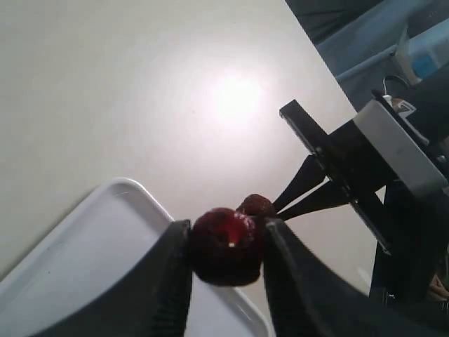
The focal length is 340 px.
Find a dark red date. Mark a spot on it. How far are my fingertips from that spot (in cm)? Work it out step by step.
Where the fingertips would meet: pixel (228, 244), depth ≈ 12.0 cm
Dark red date: pixel (226, 247), depth ≈ 10.5 cm
Forward = object depth − fingertip depth = 10.5 − 12.0 = -1.5 cm
Right of the fingertips ≈ -0.1 cm
Down from the fingertips ≈ -0.3 cm
Distance = √(forward² + right² + down²) = √((-1.5)² + (-0.1)² + (-0.3)²) = 1.5 cm
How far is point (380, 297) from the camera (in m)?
0.56
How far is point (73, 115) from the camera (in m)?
0.33
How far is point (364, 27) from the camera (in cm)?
204.4
